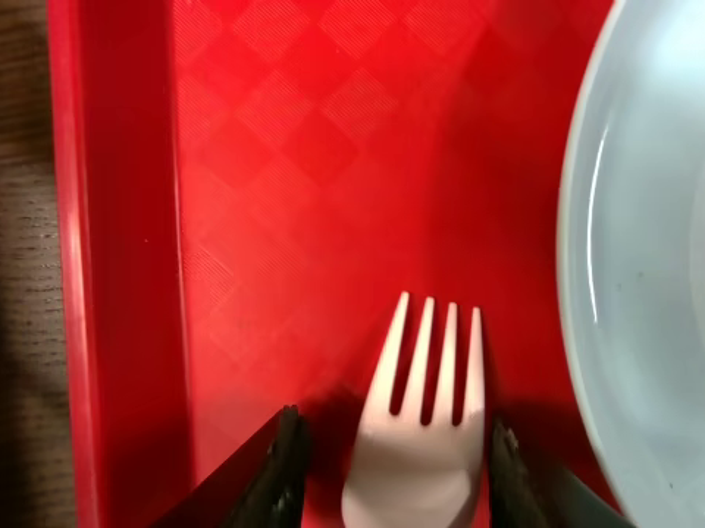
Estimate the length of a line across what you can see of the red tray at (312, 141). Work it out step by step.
Actual size ≈ 9.4 cm
Edges: (63, 263), (554, 263)
Size in the image = 554 - 63 = 491 px
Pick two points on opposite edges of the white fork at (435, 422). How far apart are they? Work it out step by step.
Actual size ≈ 2.4 cm
Edges: (365, 407), (482, 433)
Size in the image = √((482 - 365)² + (433 - 407)²) = 120 px
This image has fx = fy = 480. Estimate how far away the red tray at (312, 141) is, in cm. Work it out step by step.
Distance = focal length × actual size / size in the image = 480 × 9.4 / 491 = 9.2 cm
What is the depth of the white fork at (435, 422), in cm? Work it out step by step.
Distance = focal length × actual size / size in the image = 480 × 2.4 / 120 = 9.6 cm
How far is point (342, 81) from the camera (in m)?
0.101
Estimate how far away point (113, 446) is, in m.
0.085
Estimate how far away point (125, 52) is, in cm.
9.0
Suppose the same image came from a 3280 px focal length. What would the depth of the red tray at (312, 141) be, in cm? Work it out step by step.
Distance = focal length × actual size / size in the image = 3280 × 9.4 / 491 = 62.8 cm
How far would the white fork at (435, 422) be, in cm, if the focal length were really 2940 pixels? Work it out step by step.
Distance = focal length × actual size / size in the image = 2940 × 2.4 / 120 = 58.8 cm
